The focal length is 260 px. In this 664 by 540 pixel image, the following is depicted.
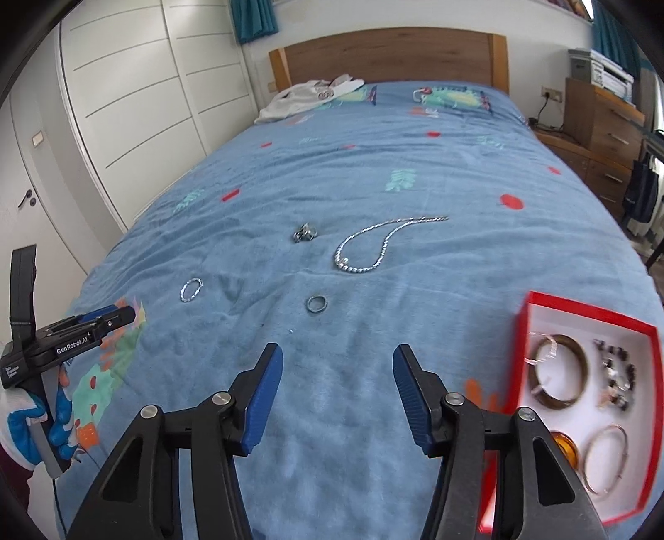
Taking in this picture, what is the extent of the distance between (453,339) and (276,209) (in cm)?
33.8

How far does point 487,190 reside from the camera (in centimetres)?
37.2

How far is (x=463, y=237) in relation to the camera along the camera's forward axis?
29.5cm

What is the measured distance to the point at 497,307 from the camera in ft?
0.733

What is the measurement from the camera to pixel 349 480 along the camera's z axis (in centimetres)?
14.9

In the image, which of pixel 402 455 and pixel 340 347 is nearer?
pixel 402 455

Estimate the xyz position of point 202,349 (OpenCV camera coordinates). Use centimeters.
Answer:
(-15.5, 7.5, 25.7)

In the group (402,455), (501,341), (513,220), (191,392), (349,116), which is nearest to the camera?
(402,455)

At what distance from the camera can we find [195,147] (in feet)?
3.921

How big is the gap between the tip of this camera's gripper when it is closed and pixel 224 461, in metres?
0.086

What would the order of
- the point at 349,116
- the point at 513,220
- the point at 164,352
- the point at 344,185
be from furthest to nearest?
1. the point at 349,116
2. the point at 344,185
3. the point at 513,220
4. the point at 164,352

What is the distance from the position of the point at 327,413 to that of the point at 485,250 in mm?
255

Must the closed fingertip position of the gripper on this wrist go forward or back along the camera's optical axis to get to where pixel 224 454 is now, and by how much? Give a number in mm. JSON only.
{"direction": "back", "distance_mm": 78}

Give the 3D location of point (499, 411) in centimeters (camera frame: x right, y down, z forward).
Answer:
(13.1, 10.3, 15.8)

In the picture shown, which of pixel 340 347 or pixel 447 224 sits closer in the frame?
pixel 340 347

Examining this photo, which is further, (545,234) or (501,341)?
(545,234)

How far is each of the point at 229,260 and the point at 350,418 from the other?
271 millimetres

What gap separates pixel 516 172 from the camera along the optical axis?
0.419 metres

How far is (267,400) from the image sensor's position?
3.29 inches

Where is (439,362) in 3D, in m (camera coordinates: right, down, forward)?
(0.086, 0.067, 0.200)

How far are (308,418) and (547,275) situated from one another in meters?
0.304

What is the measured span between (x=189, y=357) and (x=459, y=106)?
1.281 m

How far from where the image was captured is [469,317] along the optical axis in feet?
0.731

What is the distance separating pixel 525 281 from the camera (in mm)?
235

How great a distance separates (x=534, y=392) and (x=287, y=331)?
241 millimetres

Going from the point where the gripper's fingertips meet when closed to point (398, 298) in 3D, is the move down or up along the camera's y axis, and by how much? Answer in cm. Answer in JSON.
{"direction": "up", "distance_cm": 2.2}

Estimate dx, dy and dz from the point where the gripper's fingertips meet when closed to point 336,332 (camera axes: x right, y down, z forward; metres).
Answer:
(-0.002, 0.009, 0.109)
